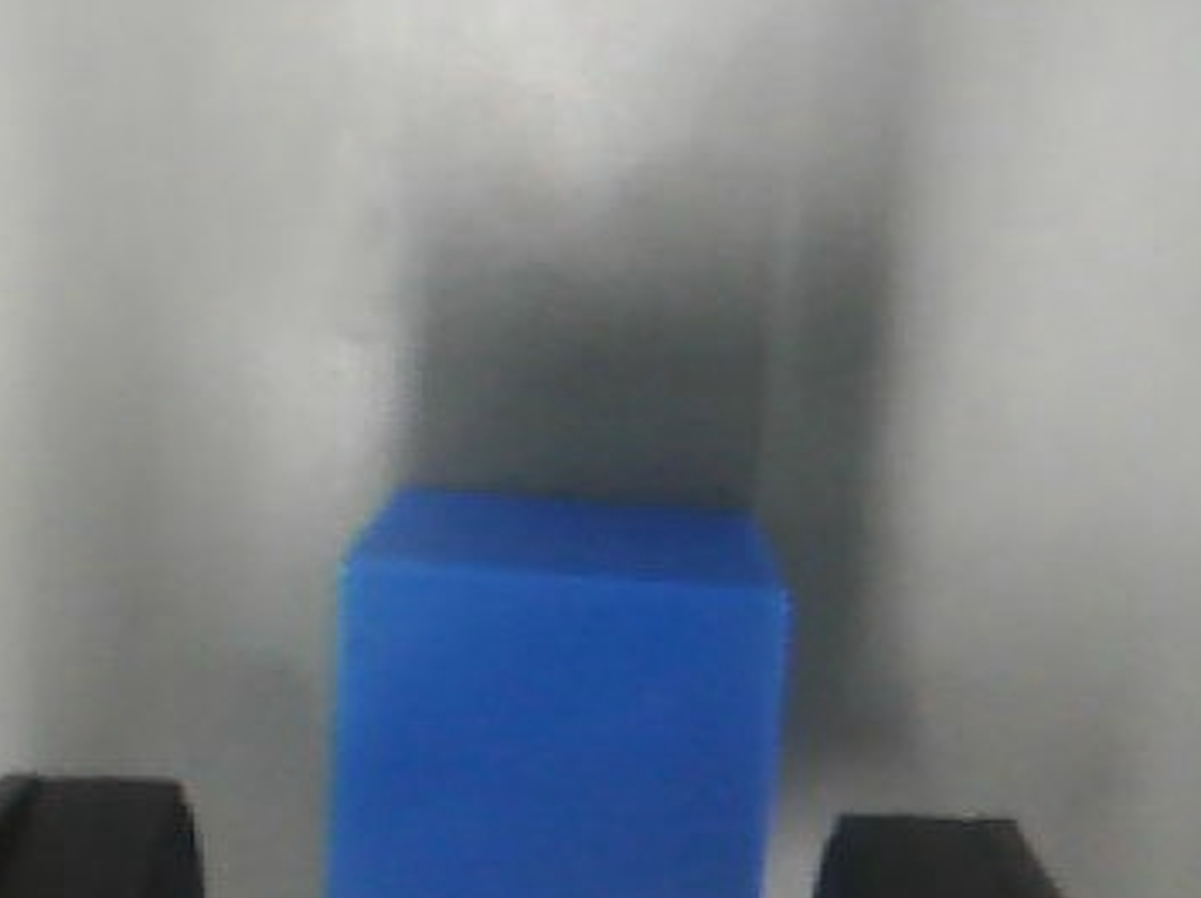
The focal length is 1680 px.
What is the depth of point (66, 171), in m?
0.158
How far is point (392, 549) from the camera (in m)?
0.138
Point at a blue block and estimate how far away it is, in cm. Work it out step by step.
Location: (556, 702)
Edge pixels: (339, 730), (773, 763)
Apparent size = sqrt((773 - 339)^2 + (763 - 730)^2) = 435 px
Real size ≈ 3.5 cm
Depth = focal length * real size / apparent size = 1680 * 3.5 / 435 = 13.5 cm
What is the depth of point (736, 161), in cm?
15.4
